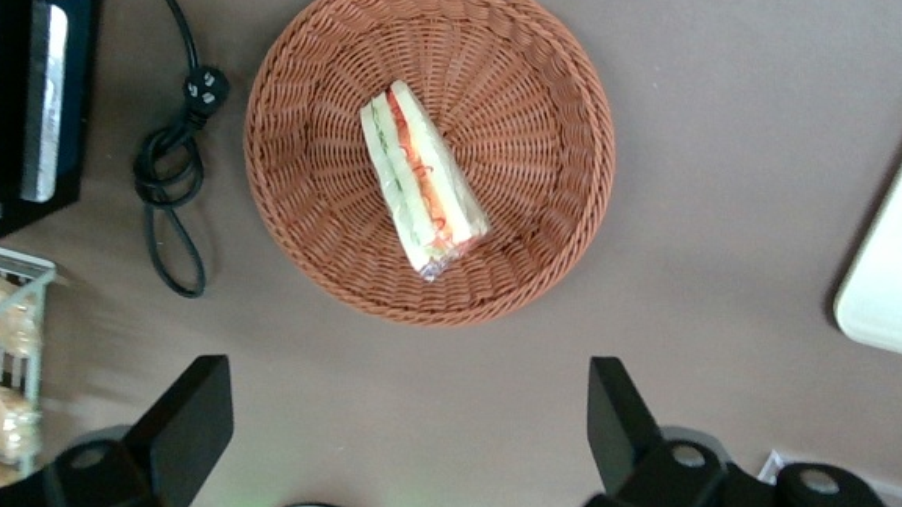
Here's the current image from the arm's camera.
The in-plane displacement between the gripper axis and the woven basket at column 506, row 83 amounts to 5.2 cm right and 6.6 cm up.
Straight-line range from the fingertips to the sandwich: 26.1 cm.
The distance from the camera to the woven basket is 49.4 cm.
